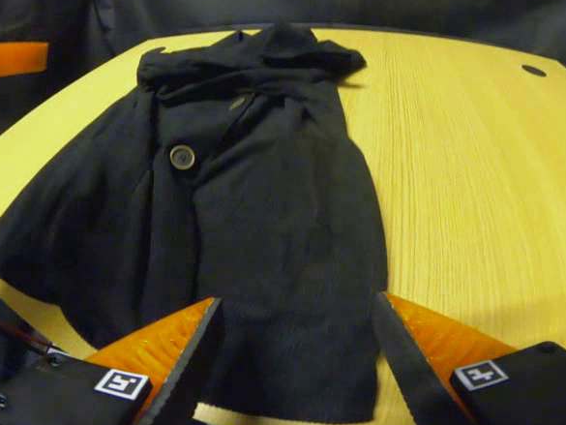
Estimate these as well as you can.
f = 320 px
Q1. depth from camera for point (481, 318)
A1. In camera coordinates, point (481, 318) has a depth of 159 millimetres.

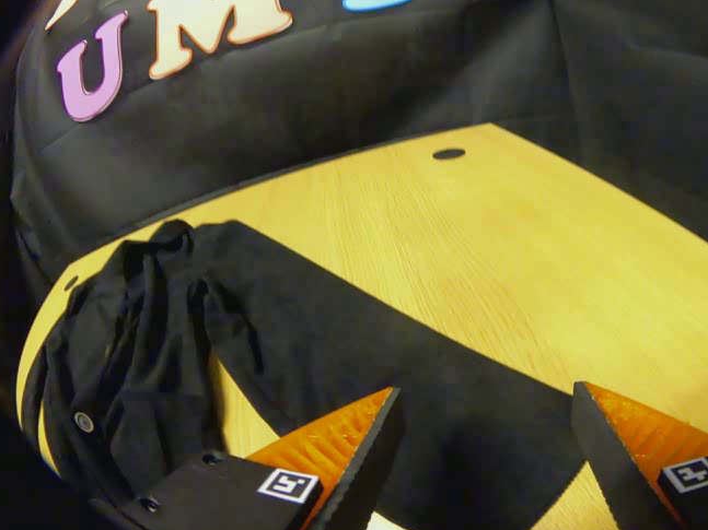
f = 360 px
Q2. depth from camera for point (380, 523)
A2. In camera coordinates, point (380, 523) has a depth of 130 millimetres.

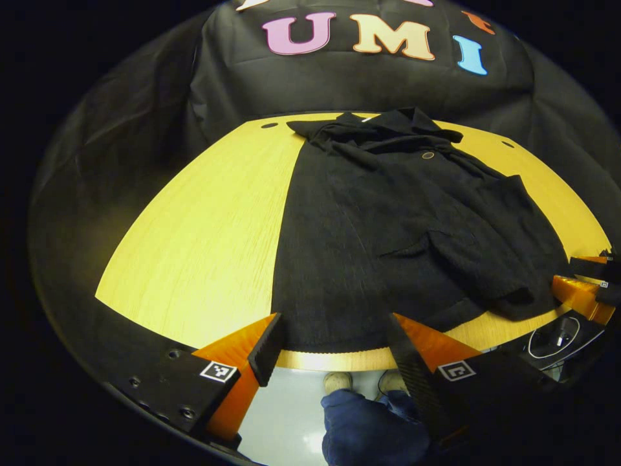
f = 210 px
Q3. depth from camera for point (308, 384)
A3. In camera coordinates, point (308, 384) has a depth of 588 millimetres.

